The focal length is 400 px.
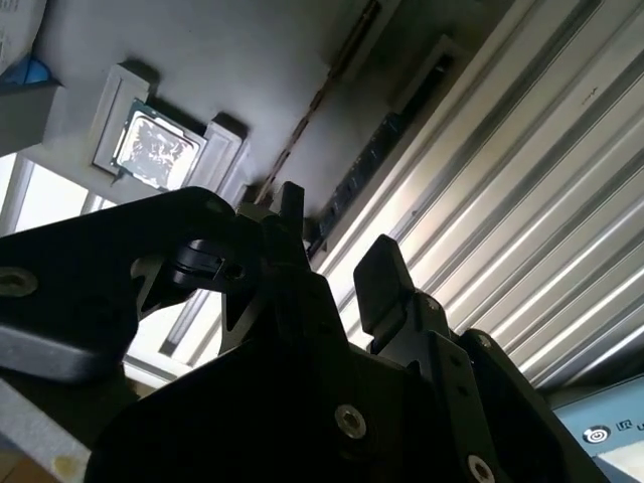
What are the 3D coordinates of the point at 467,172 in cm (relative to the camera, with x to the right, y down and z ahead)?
(7.9, -3.7, 21.4)

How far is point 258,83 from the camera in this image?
0.612 ft

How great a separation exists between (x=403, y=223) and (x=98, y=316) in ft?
0.61

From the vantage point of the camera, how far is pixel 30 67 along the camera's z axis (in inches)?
7.07

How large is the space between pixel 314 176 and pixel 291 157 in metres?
0.02

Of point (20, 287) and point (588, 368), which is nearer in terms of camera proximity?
point (20, 287)

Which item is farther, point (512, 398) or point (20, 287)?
point (512, 398)

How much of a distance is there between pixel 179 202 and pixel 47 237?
0.03 m

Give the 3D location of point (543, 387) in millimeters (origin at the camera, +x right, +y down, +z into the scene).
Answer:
(164, 109, 291)

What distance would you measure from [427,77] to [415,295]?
0.10 meters

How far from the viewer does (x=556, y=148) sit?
207mm

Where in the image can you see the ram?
(378, 151)

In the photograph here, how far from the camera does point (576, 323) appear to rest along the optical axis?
0.26m

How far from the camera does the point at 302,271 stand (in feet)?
0.32

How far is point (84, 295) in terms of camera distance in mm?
67

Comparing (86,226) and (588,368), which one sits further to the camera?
(588,368)

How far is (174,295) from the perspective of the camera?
9.3 cm

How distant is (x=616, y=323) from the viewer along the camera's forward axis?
0.26m
